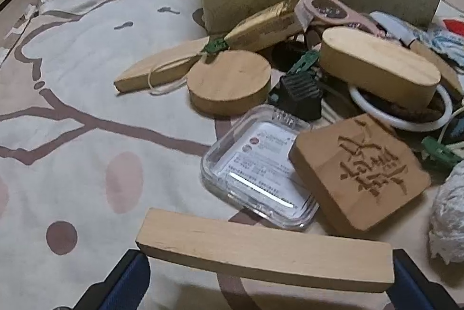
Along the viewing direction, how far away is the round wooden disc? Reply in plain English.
211 mm from the camera.
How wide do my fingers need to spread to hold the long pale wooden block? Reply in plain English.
Around 19 mm across.
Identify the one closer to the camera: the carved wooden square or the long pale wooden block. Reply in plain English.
Pretty sure it's the long pale wooden block.
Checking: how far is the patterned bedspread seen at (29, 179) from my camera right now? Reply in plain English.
167 mm.
